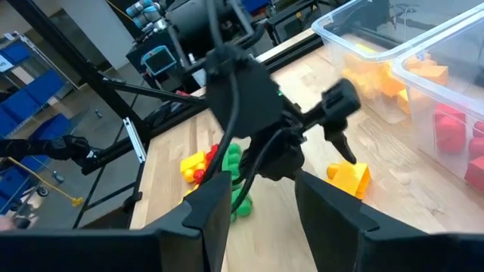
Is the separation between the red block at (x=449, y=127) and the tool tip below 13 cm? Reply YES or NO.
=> NO
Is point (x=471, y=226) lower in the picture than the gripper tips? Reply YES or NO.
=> YES
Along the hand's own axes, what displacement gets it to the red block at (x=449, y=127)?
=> right 23.1 cm, down 3.3 cm, forward 17.3 cm
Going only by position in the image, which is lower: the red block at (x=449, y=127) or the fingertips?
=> the fingertips
